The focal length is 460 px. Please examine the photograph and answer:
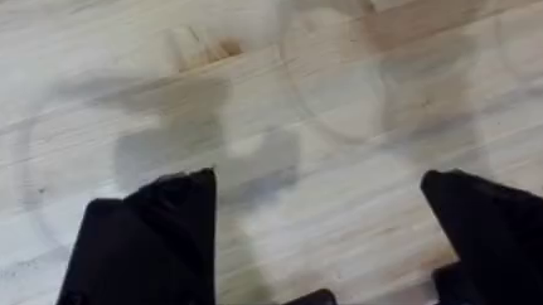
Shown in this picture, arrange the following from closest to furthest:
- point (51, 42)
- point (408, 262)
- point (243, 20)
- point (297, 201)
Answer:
point (51, 42) < point (243, 20) < point (297, 201) < point (408, 262)

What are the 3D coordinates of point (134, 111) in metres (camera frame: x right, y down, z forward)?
(-0.148, -0.044, 0.479)

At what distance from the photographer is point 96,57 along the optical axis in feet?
1.52

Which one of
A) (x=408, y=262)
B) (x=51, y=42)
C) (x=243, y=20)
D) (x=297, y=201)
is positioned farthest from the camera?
(x=408, y=262)

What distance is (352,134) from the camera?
21.59 inches

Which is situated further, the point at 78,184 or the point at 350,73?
the point at 350,73

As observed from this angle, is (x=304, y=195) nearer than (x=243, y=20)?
No

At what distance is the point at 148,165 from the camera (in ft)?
1.60

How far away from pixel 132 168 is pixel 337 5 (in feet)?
0.96

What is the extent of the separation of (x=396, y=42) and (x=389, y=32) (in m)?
0.01

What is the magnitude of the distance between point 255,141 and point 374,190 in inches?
6.16

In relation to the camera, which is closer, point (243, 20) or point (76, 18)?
point (76, 18)

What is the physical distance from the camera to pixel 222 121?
1.660 feet

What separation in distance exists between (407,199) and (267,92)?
0.702 feet

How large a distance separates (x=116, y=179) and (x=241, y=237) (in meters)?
0.15

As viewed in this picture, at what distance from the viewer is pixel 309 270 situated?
1.791ft

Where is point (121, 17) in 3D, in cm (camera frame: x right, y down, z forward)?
(-15.8, -14.4, 46.9)

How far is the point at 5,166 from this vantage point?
0.45 metres

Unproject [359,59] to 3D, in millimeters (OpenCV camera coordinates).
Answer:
(100, -107, 544)

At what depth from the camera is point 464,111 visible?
585 millimetres

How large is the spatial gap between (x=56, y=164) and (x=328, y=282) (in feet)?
1.11

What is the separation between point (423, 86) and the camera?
0.57m

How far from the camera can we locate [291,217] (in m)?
0.54
